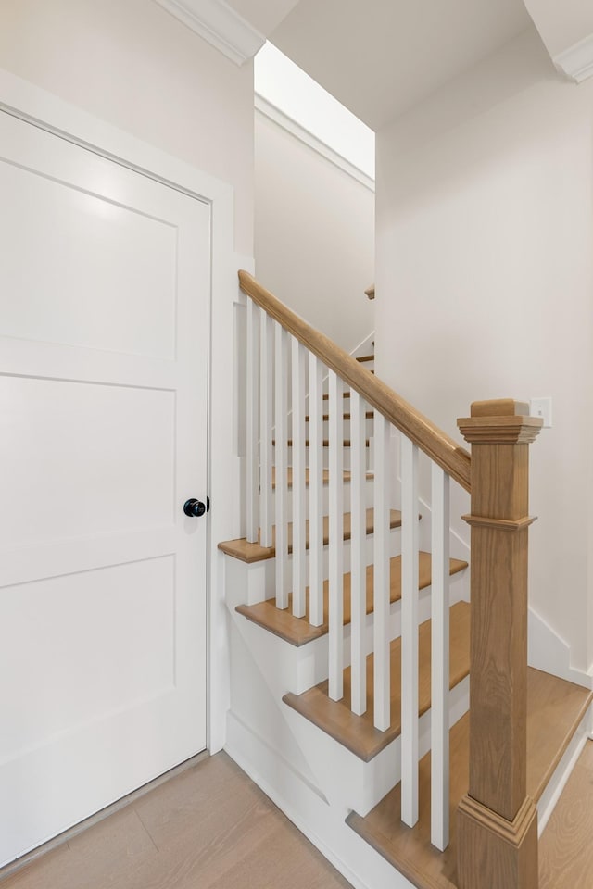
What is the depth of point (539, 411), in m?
1.669
